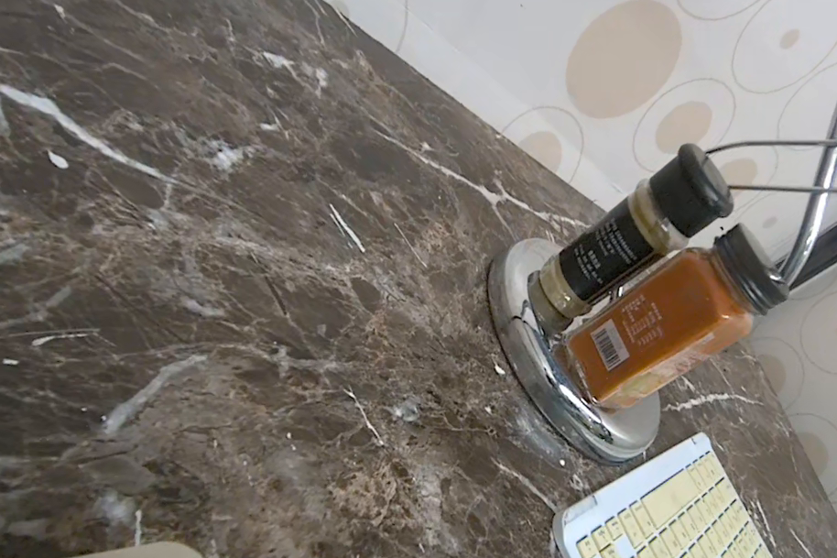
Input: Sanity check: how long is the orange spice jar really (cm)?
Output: 10.9 centimetres
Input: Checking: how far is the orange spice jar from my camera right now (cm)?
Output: 29.8 centimetres
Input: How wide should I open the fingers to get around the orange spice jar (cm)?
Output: 4.8 centimetres
